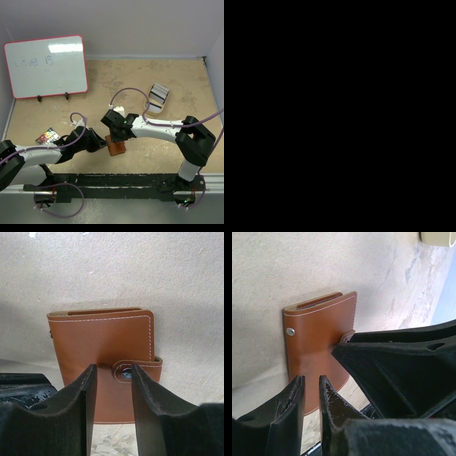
My fingers vs the card holder at pixel x=319, y=344: how far apart, left to right? Measure in inches. Answer in JSON. Positive means right. -> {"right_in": 0.2}
Ignoring left-right and up-down, how far ahead of the fingers along the gripper's pointing direction is the card holder at pixel x=319, y=344? Measure in inches. Answer in JSON. -> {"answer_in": 1.2}
